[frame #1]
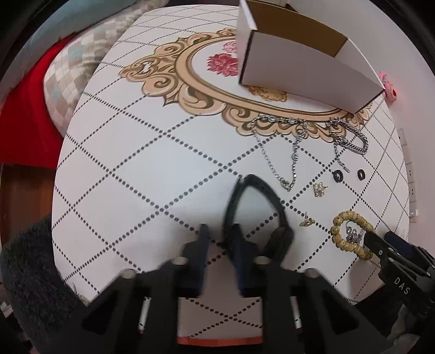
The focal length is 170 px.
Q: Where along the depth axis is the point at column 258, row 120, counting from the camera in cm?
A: 14.9
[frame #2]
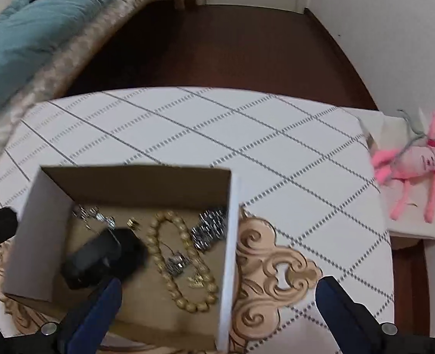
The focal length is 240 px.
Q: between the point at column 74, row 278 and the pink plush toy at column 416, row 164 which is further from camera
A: pink plush toy at column 416, row 164
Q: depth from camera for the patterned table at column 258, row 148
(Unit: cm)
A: 26.5
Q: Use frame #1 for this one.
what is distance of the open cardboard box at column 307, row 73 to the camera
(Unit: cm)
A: 12.5
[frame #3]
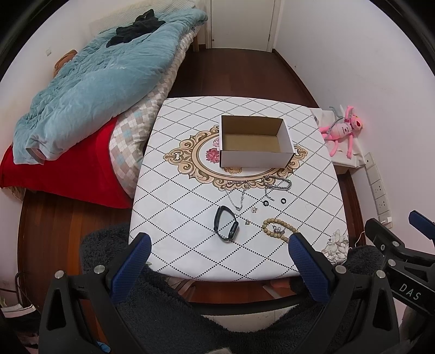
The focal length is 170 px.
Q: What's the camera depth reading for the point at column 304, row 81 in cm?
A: 123.9
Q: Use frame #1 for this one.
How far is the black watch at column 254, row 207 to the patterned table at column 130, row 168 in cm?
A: 11.2
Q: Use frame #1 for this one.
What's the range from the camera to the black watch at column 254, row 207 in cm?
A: 13.4
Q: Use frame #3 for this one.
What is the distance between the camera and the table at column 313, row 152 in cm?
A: 45.1
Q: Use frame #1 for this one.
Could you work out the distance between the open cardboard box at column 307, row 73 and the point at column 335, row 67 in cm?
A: 3.4
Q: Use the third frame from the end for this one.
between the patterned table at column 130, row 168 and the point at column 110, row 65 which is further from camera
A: point at column 110, row 65
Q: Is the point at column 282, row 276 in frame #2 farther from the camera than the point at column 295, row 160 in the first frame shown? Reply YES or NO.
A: YES
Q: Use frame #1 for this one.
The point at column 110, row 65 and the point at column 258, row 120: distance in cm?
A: 22.4
